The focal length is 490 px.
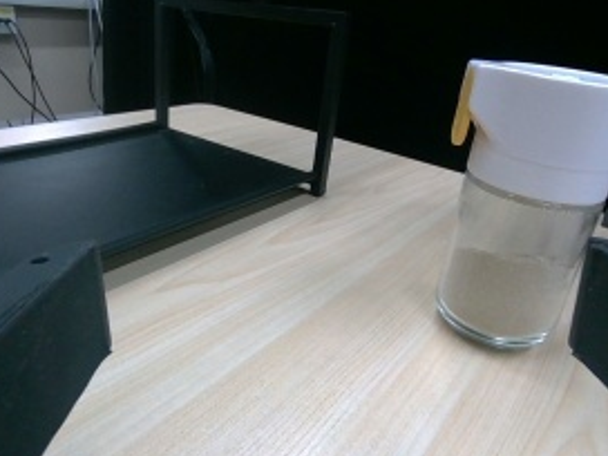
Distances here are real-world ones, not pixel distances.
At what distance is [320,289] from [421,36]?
0.908 m

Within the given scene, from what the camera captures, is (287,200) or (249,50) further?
(249,50)

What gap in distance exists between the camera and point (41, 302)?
0.229 ft

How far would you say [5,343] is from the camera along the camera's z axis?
0.061 m

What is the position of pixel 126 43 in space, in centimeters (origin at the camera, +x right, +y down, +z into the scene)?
(-46.4, -48.2, 125.1)

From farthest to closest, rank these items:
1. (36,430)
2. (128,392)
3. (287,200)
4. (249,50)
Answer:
(249,50) > (287,200) > (128,392) > (36,430)

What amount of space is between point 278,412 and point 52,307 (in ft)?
0.358

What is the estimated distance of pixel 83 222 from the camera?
0.269m

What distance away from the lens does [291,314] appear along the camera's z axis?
21.8 cm

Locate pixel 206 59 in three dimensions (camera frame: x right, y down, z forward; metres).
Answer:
(-0.272, -0.472, 1.347)

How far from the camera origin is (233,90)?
1.354 metres

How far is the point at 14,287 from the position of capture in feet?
0.235

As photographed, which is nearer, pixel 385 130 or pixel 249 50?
pixel 385 130

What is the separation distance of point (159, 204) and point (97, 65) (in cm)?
156.6

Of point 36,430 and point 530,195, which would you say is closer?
point 36,430

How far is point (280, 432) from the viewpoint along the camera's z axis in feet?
0.516

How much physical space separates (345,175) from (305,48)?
0.869 metres

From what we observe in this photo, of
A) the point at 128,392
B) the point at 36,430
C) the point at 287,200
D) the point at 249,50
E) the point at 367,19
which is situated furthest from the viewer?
the point at 249,50

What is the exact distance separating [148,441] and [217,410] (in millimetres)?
24

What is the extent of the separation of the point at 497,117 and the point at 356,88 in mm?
985

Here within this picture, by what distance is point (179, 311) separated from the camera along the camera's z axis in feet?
0.698

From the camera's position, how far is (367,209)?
342mm

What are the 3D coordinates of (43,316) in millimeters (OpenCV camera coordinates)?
(-38, 13, 70)
